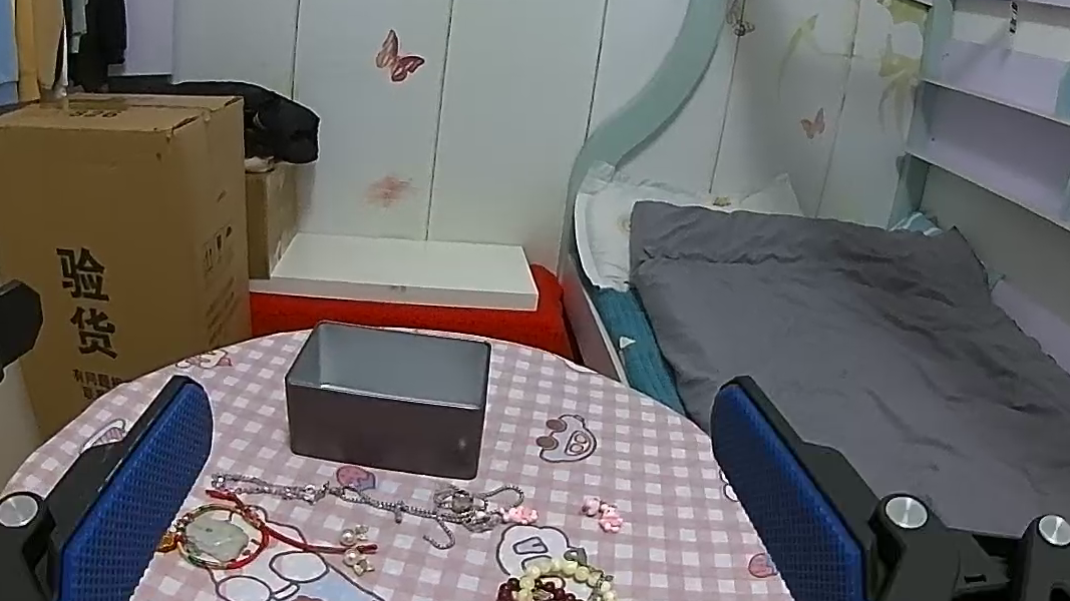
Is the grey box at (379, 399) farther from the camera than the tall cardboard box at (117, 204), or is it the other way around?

the tall cardboard box

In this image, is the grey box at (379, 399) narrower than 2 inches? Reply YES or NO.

NO

